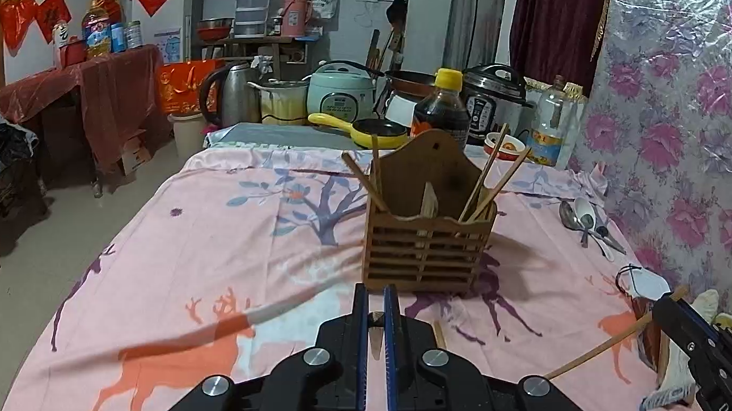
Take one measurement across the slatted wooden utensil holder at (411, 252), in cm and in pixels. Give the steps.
Real size ≈ 19.9 cm
Opposite edges: (428, 290), (434, 130)
Apparent size = √((434 − 428)² + (290 − 130)²) = 160 px
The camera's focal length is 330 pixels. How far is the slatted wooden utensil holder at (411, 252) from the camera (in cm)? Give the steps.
Distance from the camera = focal length × real size ÷ apparent size = 330 × 19.9 ÷ 160 = 41.0 cm
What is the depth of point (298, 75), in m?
2.100
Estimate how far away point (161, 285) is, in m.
0.350
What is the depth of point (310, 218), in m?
0.522
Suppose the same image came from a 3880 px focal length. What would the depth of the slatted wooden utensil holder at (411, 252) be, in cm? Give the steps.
Distance from the camera = focal length × real size ÷ apparent size = 3880 × 19.9 ÷ 160 = 482.6 cm
